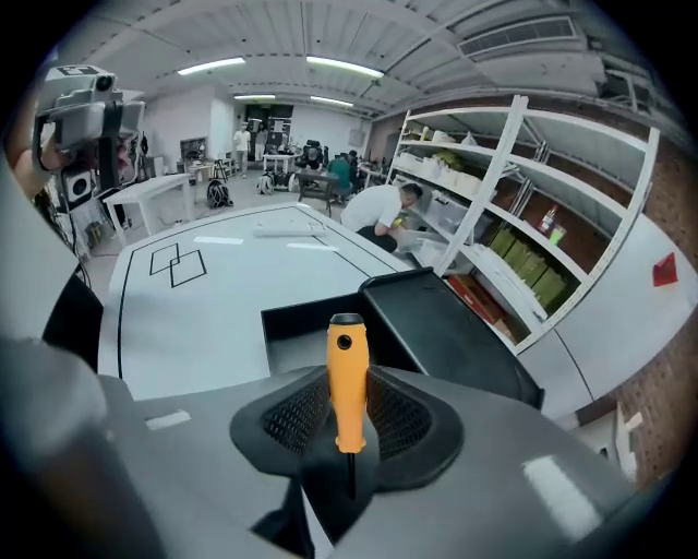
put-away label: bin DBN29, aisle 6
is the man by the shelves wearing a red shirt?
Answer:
no, it's white
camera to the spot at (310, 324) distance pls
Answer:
I'd estimate 7.3 inches.
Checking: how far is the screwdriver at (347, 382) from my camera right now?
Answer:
About 3.7 inches.
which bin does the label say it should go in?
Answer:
DBN29
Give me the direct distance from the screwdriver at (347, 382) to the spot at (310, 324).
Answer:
That's roughly 4.1 inches.
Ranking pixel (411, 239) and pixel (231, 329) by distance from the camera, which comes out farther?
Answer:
Pixel (411, 239).
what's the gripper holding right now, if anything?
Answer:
it's holding a screwdriver with an orange handle.
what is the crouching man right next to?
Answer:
the white shelving unit
